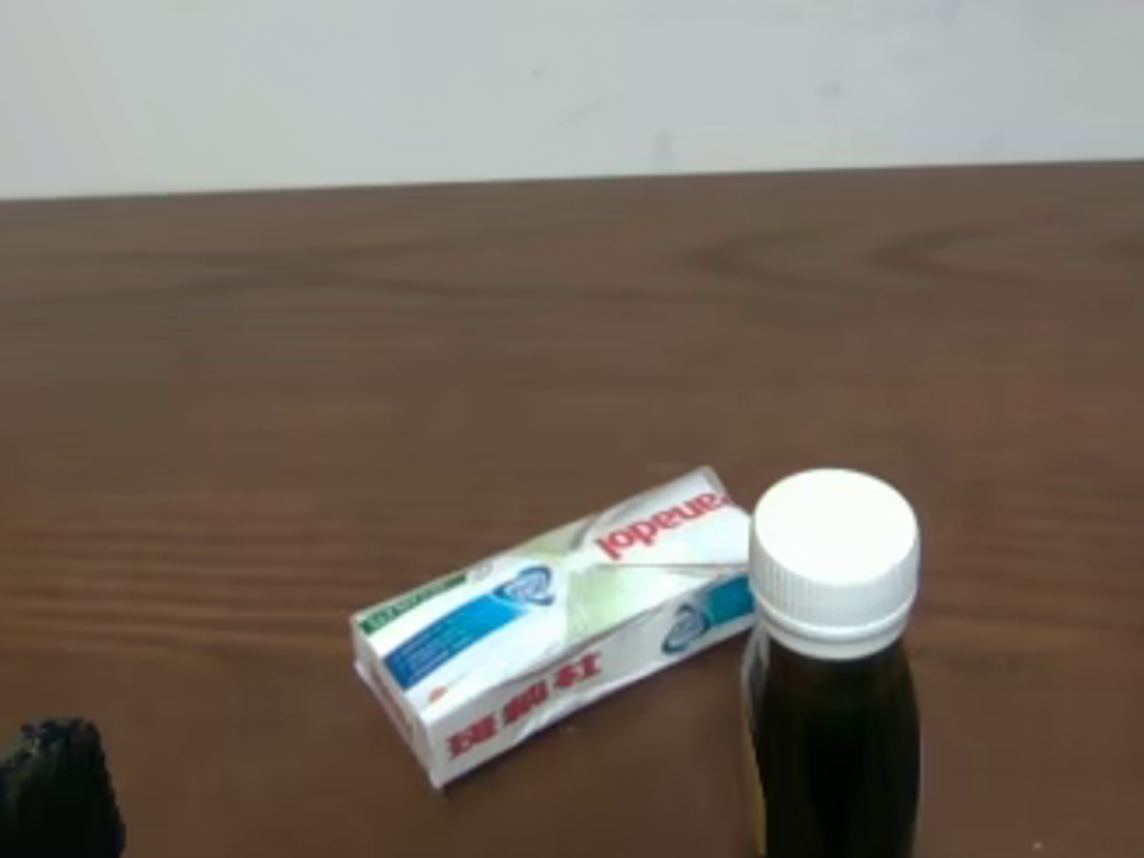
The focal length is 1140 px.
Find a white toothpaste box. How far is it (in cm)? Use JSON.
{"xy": [519, 639], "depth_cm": 28.9}
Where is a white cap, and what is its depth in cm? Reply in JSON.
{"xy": [837, 527], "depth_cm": 19.7}
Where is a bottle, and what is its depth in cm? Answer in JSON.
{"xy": [830, 702], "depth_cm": 19.9}
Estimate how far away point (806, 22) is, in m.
0.572
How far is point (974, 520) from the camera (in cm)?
36.5
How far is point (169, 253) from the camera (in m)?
0.590
